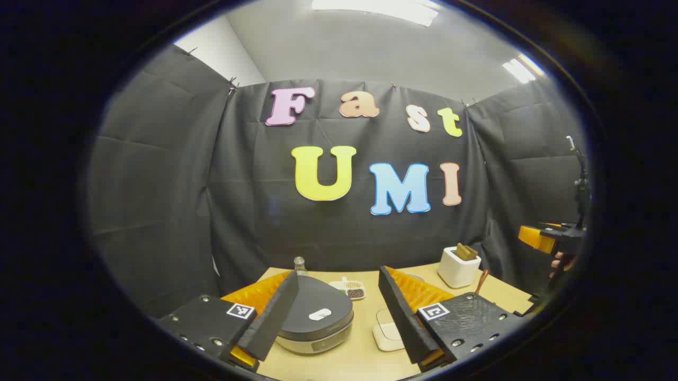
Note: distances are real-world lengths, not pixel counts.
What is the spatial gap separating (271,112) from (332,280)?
118.2cm

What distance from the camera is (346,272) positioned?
34.59 inches

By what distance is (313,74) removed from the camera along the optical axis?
3.991ft

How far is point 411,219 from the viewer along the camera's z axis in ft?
3.095

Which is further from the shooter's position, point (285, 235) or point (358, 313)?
point (285, 235)

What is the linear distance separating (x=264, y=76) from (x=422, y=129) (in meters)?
1.711

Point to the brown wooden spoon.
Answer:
(481, 281)

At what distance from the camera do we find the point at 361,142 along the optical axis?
937mm

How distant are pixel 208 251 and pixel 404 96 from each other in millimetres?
1747

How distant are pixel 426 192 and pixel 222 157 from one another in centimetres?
130.1

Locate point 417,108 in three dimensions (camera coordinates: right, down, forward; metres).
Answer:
(0.557, -0.699, 0.966)

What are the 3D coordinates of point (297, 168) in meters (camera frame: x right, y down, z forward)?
(-0.231, -0.171, 0.911)

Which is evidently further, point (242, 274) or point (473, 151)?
point (473, 151)

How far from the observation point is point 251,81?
42.61 inches

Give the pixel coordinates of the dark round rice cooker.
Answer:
(318, 317)

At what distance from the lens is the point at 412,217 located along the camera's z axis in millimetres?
944

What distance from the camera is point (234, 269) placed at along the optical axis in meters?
0.860

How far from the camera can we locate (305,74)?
1.245m

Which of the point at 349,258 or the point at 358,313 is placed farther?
the point at 349,258
